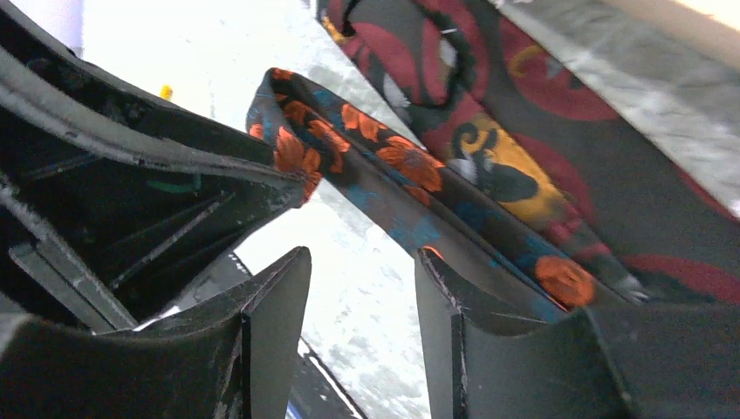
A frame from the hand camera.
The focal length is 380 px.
In this image, is the narrow orange-flower strip near (x=297, y=161) less than 3 centimeters from the tips of the fingers?

No

